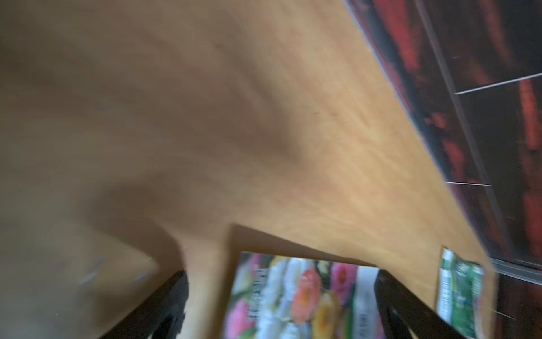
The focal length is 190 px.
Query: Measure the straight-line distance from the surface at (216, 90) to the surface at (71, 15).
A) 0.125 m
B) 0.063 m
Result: B) 0.063 m
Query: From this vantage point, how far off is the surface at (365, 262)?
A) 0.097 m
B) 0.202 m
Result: B) 0.202 m
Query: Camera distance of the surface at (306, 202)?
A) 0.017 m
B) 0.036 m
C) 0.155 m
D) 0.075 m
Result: C) 0.155 m
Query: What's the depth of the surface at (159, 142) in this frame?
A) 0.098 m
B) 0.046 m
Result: A) 0.098 m
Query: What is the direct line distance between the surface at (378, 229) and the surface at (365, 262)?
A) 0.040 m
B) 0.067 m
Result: A) 0.040 m
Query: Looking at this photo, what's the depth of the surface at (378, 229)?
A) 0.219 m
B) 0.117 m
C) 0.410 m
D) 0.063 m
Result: A) 0.219 m
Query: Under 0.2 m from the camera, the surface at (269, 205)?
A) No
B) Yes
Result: B) Yes
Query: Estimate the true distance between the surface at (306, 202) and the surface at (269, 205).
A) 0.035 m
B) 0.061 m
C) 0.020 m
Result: A) 0.035 m
